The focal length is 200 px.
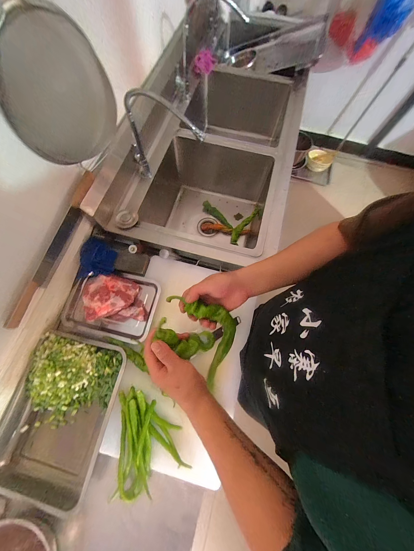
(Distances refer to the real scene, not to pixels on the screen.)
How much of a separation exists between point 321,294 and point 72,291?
2.479 feet

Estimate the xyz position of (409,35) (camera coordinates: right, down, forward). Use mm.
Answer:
(1202, -1427, 1168)

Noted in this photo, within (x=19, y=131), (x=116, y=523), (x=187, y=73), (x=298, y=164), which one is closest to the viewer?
(x=19, y=131)

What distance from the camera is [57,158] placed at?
514 millimetres

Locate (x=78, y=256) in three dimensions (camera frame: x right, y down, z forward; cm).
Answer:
(-44.8, -6.6, 68.3)

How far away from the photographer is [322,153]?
1.88 m

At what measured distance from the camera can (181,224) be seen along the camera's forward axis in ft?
3.50

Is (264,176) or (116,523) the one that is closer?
(116,523)

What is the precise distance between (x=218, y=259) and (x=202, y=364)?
1.084 feet

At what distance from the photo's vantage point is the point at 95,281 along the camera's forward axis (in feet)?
2.06

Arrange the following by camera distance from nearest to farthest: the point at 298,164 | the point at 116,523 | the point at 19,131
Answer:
the point at 19,131, the point at 116,523, the point at 298,164

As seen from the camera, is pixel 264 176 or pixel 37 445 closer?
pixel 37 445

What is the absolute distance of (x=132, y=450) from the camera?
0.53m

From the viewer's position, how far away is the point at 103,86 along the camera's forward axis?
54.8cm

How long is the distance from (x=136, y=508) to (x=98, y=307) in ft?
1.76

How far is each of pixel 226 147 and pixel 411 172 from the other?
200.1 centimetres

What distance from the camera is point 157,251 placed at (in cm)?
75.4

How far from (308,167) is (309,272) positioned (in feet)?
5.95

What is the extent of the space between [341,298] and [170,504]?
694 mm

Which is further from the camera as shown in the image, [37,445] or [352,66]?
[352,66]

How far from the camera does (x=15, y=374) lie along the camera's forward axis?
1.792ft

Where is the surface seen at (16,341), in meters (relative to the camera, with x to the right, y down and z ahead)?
(-0.521, 0.182, 0.536)

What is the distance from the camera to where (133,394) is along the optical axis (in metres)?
0.55
